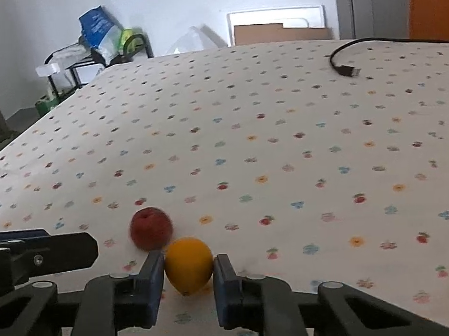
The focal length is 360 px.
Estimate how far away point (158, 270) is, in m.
0.116
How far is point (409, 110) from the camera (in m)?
0.250
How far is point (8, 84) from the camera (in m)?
2.353
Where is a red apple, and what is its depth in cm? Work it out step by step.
Position in the image: (150, 225)
Edge pixels: (129, 233), (171, 224)
Size in pixels = √((171 - 129)² + (233 - 224)²) = 43 px
Real size ≈ 2.5 cm
Depth = focal length · real size / size in pixels = 360 · 2.5 / 43 = 20.9 cm
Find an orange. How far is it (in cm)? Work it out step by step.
Position in the image: (187, 257)
Edge pixels: (188, 237), (188, 294)
Size in pixels = 294 - 237 = 57 px
Real size ≈ 2.3 cm
Depth = focal length · real size / size in pixels = 360 · 2.3 / 57 = 14.5 cm
